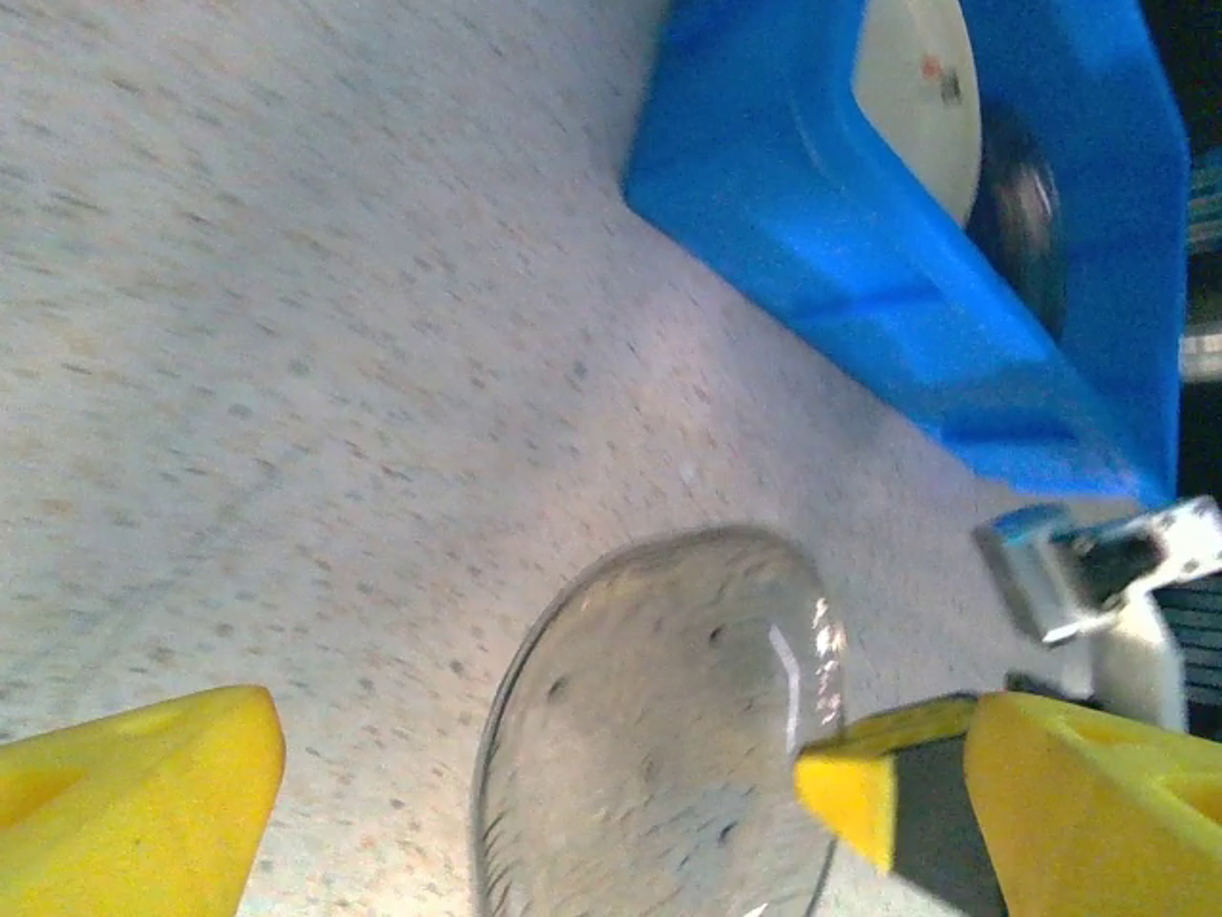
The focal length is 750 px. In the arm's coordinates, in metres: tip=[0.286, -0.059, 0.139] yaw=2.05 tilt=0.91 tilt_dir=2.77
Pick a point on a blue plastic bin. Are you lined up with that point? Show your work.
Blue plastic bin: pixel (760, 167)
Going straight down, the gripper lands at: (270, 622)
Offset right in the image ≈ 0.112 m
Offset up in the image ≈ 0.130 m
Image right, in the arm's axes = (cos(yaw), sin(yaw)) = (cos(2.05), sin(2.05)) = (-0.461, 0.887)
Image up, in the arm's axes = (-sin(yaw), cos(yaw)) = (-0.887, -0.461)
Move = offset right · image right + offset up · image up = 0.112 · (-0.461, 0.887) + 0.130 · (-0.887, -0.461) = (-0.167, 0.039) m
Goal = tip + move = (0.286, -0.059) + (-0.167, 0.039) = (0.119, -0.020) m
Length of the move = √((-0.167)² + 0.039²) = 0.171 m
Lined up (within 0.02 m)? 0.171 ≥ 0.02, so no
